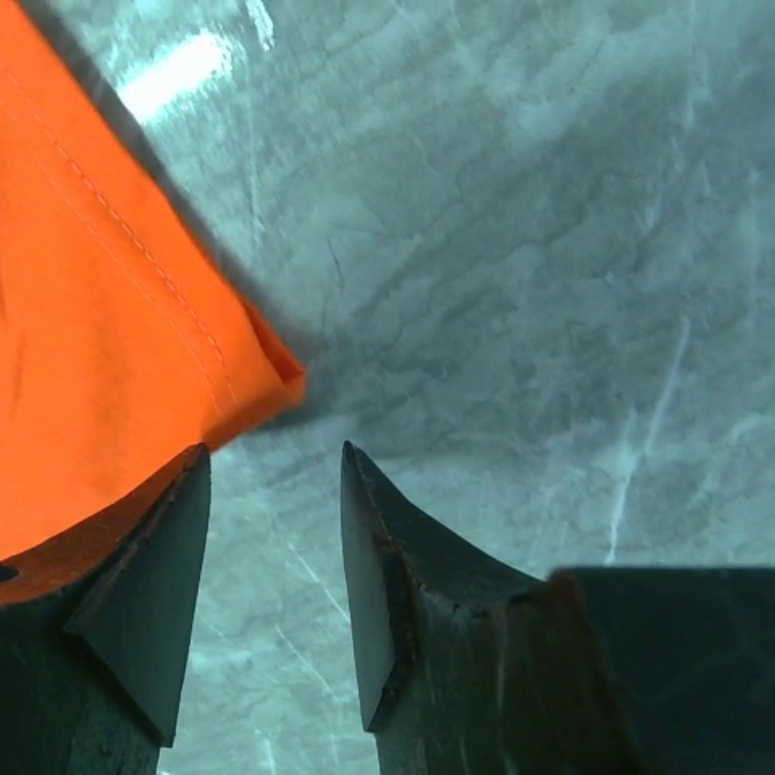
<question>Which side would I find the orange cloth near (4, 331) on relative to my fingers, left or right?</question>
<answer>left</answer>
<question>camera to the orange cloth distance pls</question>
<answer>15.6 centimeters</answer>
